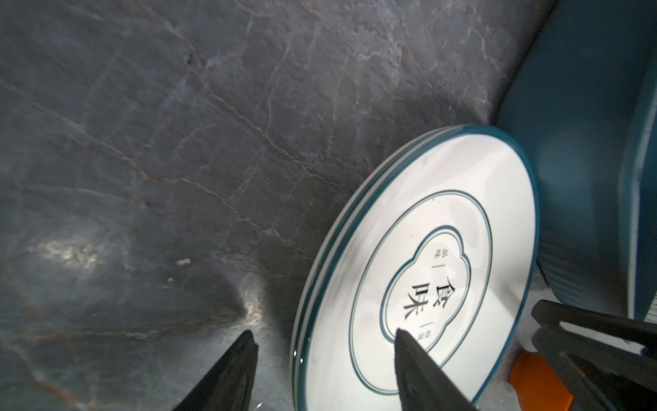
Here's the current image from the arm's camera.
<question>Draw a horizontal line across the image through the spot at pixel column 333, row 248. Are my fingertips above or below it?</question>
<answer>below</answer>
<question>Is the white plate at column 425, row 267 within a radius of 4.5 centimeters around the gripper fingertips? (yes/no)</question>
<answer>no</answer>
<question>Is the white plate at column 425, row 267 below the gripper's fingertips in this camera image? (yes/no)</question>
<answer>no</answer>
